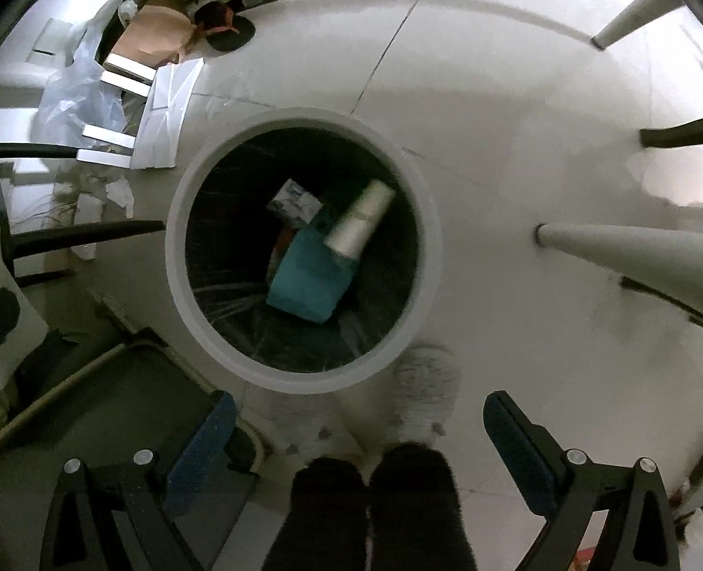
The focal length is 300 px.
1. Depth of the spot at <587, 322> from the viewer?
About 42.5cm
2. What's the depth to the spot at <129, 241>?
About 52.8cm
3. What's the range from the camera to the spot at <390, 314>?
About 26.2cm
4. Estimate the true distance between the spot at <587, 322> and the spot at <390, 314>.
About 44.1cm
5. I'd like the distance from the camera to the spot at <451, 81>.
About 39.1cm
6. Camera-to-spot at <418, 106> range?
About 41.0cm
